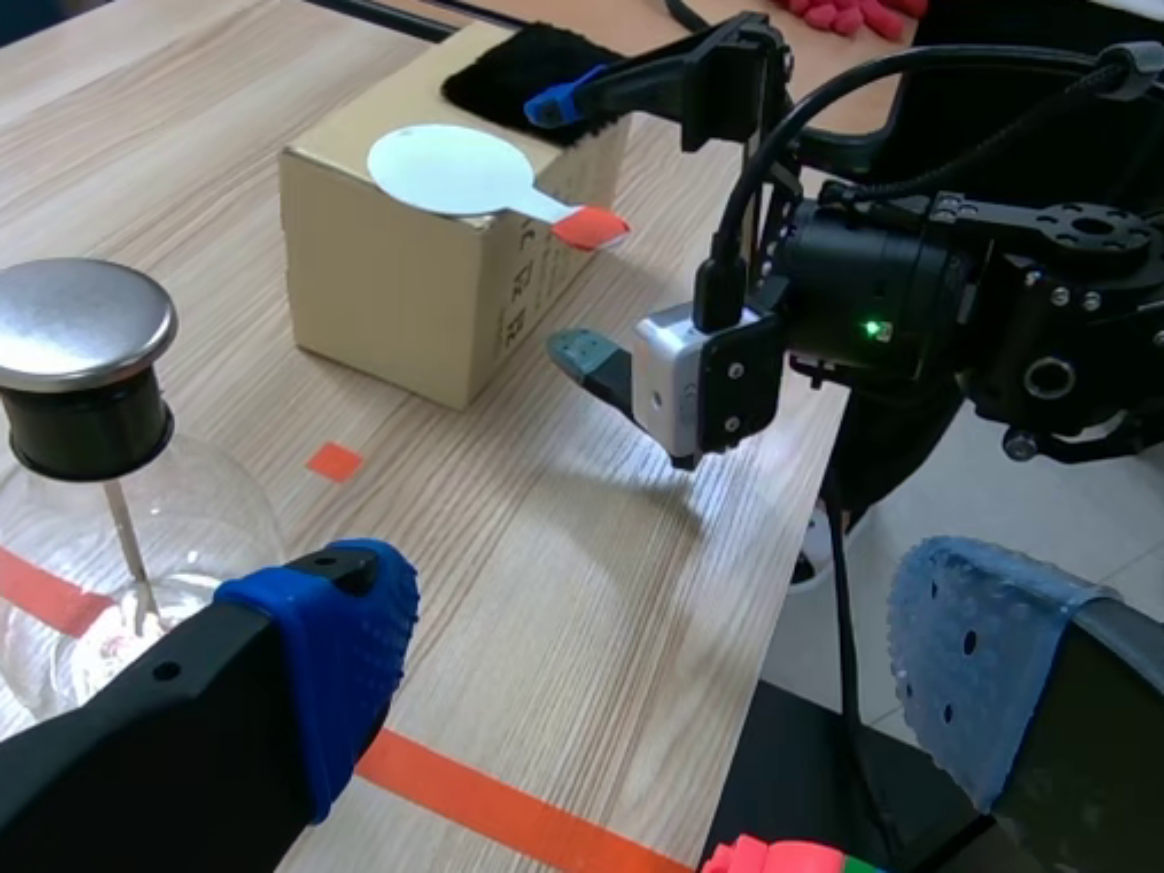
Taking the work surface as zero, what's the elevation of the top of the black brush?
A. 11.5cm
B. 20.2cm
A.
